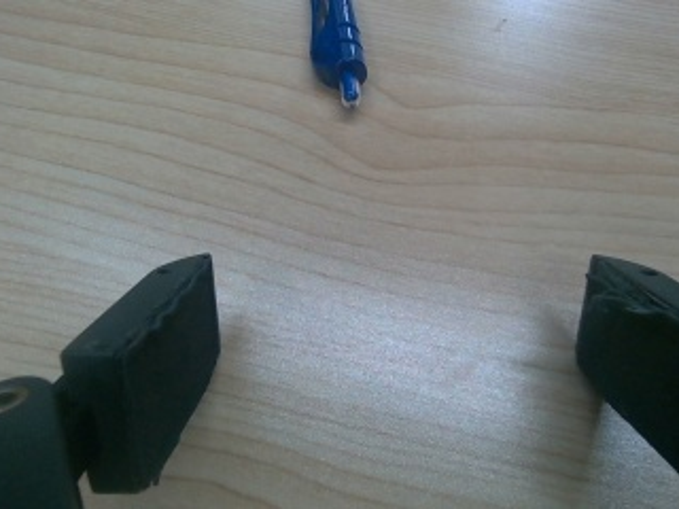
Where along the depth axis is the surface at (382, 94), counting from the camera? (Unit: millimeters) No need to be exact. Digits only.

140

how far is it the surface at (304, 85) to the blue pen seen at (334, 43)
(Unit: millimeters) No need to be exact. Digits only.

15

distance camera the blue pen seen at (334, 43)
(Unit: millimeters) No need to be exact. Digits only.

139

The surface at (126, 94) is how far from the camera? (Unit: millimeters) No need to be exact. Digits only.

144

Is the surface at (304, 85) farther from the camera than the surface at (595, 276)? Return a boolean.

true

